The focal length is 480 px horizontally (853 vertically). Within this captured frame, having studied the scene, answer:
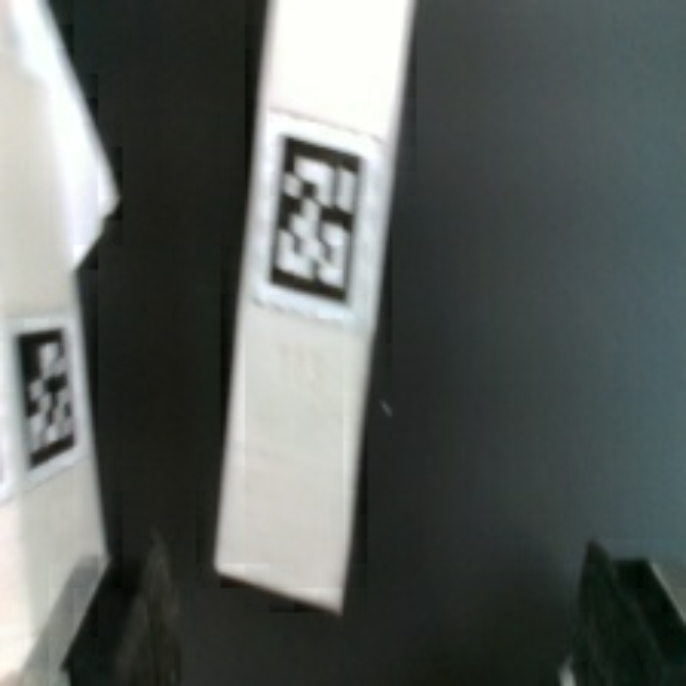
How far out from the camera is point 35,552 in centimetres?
12.3

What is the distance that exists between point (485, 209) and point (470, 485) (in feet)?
0.15

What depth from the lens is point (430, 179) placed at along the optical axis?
0.455 feet

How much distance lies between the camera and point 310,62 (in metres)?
0.11

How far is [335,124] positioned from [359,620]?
0.273 ft

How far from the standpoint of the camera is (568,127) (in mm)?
134

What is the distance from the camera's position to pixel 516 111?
0.14 meters

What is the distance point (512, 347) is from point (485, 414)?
0.01 m

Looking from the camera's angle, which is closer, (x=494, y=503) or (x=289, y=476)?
(x=289, y=476)

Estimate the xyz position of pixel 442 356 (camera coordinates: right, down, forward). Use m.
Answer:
(0.027, 0.003, 0.140)

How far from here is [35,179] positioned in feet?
0.45

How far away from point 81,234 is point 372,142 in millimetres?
95

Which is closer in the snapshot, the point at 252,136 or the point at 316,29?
the point at 316,29

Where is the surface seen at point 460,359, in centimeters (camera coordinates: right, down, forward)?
(3.3, 0.4, 14.0)

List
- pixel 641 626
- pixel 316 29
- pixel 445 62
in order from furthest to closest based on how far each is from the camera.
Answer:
pixel 445 62 → pixel 316 29 → pixel 641 626

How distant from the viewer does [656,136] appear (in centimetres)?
13.2

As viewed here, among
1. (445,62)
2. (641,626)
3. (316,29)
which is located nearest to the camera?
(641,626)

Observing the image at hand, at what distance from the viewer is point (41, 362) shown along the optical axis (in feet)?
0.43

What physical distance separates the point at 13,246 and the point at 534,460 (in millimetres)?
145

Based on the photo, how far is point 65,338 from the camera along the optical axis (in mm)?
143

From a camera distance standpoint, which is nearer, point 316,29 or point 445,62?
point 316,29

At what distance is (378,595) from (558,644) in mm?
52

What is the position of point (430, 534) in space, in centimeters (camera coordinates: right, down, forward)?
(2.4, 3.3, 14.3)
